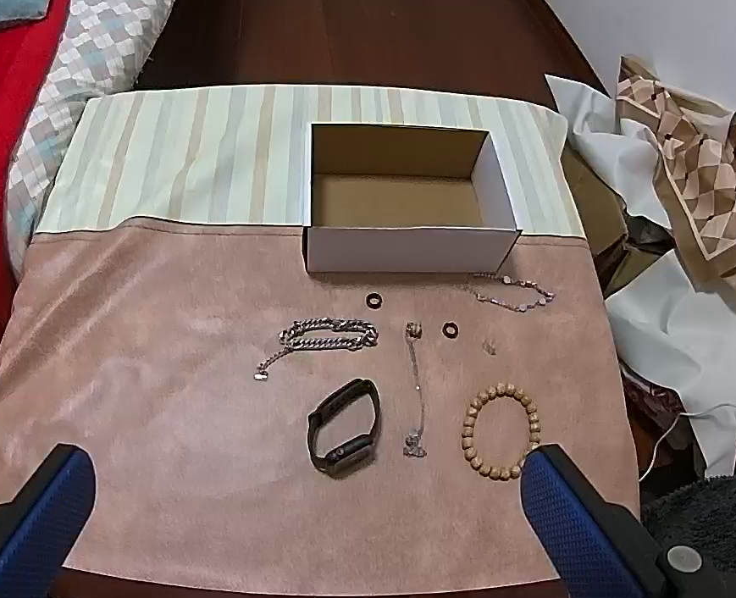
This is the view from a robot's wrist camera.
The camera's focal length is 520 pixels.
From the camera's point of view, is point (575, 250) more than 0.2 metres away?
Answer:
Yes
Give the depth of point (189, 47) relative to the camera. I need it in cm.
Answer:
127 centimetres, roughly.
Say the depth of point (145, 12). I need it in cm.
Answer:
It's 66 centimetres away.
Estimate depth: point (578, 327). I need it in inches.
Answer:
Approximately 18 inches.
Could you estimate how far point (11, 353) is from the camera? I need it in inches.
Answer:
Roughly 15 inches.
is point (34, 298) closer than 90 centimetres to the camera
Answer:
Yes
